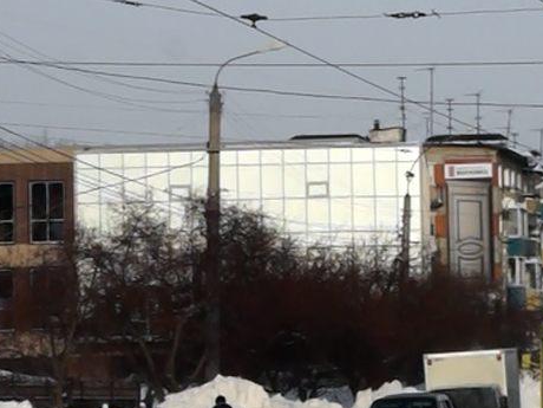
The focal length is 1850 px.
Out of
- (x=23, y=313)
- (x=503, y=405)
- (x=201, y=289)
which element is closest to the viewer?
(x=503, y=405)

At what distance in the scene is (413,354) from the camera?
58200 millimetres

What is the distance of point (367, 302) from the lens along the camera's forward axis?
5578cm

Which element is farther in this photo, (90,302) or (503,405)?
(90,302)

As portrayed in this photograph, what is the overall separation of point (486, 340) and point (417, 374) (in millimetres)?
4079

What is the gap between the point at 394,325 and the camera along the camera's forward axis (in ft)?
186

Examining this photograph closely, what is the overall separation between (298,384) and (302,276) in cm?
382

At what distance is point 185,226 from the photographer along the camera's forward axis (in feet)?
179

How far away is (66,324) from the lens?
51.3 m

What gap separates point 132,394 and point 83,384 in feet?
5.25

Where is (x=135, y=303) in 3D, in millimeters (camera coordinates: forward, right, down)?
(50414, -3710, 2700)

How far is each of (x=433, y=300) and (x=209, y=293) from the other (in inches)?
879

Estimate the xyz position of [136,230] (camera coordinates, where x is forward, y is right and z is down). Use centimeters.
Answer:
(5125, -374, 72)

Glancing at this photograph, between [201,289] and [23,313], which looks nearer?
[201,289]

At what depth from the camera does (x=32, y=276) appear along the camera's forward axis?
184 ft

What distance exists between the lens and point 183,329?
5039 cm

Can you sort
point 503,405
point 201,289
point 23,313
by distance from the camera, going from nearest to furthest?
1. point 503,405
2. point 201,289
3. point 23,313

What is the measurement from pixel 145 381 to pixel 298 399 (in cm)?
572

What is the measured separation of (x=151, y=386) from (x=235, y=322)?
3.52 m

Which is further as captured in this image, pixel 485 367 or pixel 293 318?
pixel 293 318

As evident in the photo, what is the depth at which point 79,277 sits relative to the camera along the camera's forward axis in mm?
52038

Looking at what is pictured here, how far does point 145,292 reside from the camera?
50406 mm

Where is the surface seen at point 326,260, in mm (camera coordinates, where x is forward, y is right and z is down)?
(58457, 1737, 1793)
